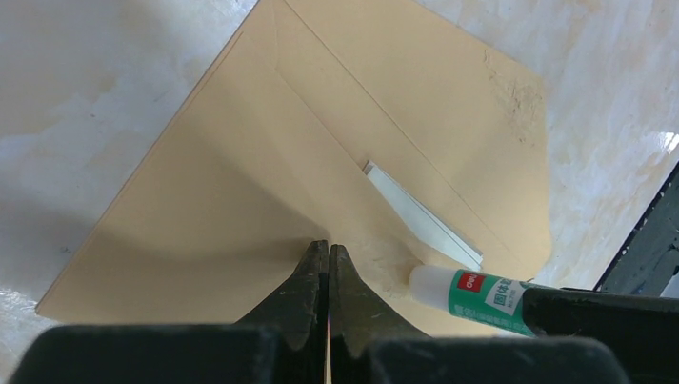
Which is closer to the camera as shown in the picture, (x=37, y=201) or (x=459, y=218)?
(x=37, y=201)

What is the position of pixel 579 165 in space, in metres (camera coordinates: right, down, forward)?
(0.139, -0.015, 0.242)

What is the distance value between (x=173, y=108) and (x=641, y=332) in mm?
146

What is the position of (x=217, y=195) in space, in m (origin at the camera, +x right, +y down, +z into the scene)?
(-0.037, 0.001, 0.125)

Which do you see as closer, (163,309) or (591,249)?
(163,309)

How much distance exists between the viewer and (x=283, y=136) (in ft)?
0.428

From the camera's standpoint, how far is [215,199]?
12.5cm

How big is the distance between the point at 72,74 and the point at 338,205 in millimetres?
90

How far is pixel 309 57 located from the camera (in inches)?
5.03

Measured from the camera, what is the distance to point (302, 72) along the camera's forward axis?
128mm

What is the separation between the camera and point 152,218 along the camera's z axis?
11.6cm

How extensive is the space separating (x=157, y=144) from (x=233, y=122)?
2.2cm

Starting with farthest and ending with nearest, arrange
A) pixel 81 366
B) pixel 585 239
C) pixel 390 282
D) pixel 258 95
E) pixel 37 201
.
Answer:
pixel 585 239 > pixel 390 282 > pixel 258 95 > pixel 37 201 > pixel 81 366

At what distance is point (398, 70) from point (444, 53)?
0.023 meters

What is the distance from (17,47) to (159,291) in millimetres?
74

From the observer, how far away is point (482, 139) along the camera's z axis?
7.27 inches

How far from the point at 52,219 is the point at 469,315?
0.464 ft

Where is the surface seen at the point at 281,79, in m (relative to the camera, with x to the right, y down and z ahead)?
(-0.018, -0.034, 0.125)

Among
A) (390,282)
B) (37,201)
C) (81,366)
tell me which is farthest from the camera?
(390,282)

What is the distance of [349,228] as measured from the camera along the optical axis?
0.514 feet

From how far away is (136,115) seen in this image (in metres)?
0.106

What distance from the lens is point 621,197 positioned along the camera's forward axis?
0.947 feet

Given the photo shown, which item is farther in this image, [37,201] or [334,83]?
[334,83]
